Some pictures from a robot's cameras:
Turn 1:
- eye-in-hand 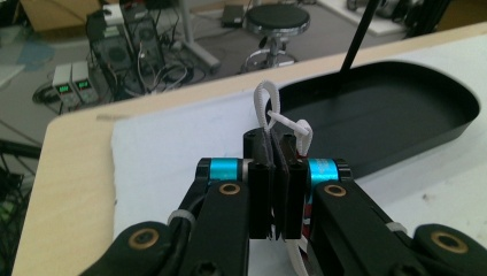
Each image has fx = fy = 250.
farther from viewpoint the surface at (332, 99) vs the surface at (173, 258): the surface at (332, 99)
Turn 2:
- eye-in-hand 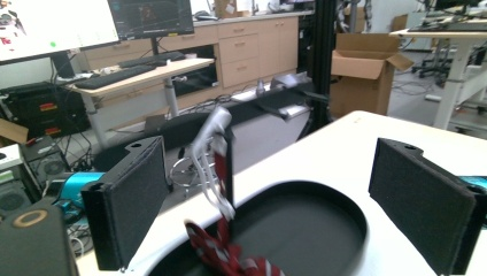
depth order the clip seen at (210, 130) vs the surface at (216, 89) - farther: the surface at (216, 89)
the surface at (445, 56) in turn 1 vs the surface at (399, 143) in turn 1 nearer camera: the surface at (399, 143) in turn 1
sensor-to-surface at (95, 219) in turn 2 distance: 6.2 centimetres
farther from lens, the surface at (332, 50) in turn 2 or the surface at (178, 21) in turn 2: the surface at (178, 21) in turn 2
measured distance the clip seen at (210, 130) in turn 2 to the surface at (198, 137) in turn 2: 1.2 centimetres
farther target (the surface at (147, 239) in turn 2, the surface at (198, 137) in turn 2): the surface at (147, 239) in turn 2
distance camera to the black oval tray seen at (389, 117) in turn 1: 34.8 centimetres
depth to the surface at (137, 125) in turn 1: 33.9 centimetres
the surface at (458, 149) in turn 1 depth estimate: 30.6 centimetres
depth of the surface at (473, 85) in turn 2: 169.9 centimetres
